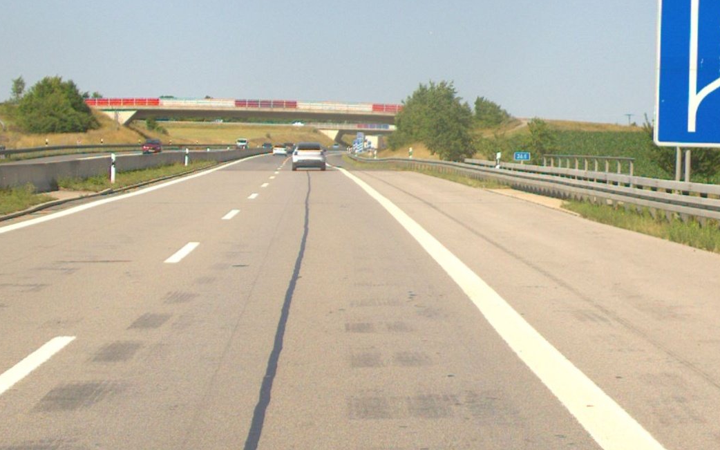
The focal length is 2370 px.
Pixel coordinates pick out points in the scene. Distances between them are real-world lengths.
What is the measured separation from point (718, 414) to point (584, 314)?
26.1ft

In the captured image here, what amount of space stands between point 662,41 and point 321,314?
29.2 metres

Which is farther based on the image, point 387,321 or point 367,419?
point 387,321

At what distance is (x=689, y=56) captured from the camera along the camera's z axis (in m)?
49.8

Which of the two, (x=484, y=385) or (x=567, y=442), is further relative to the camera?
(x=484, y=385)

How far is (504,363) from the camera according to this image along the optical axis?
16984 mm

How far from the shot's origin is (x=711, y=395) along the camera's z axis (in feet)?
48.6

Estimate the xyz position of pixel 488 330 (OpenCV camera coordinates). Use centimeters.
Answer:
(108, 87, 1980)

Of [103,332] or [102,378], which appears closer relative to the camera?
[102,378]

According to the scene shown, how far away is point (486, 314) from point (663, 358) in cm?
448

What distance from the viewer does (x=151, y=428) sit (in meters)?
13.0

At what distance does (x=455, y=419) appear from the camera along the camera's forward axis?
13.4m

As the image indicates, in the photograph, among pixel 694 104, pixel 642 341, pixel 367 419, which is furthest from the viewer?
pixel 694 104

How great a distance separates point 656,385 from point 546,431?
8.96 ft

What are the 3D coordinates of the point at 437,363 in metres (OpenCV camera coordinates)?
(0.55, 0.98, 16.96)

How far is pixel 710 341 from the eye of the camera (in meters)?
18.9

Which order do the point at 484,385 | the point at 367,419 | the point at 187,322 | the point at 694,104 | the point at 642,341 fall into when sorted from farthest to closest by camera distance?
the point at 694,104 > the point at 187,322 > the point at 642,341 > the point at 484,385 > the point at 367,419

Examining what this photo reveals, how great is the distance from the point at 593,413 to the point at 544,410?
1.08 feet

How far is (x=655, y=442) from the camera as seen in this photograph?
12.7 meters

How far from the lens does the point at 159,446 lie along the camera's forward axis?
1210 centimetres

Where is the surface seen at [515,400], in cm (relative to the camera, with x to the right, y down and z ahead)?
(95, 107, 1449)

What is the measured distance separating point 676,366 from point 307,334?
3803 millimetres

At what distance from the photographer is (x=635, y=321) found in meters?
20.8
